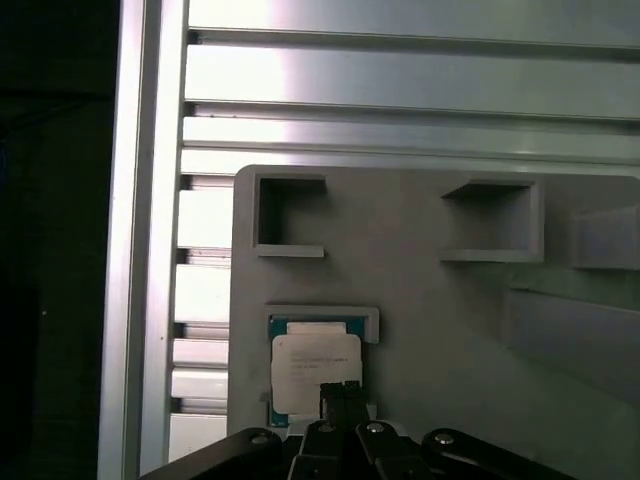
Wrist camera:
depth reading for the point at [244, 52] = 215 millimetres.
the point at [585, 401] depth from viewpoint = 205 millimetres.
distance from camera to the point at [63, 384] = 1032 millimetres.
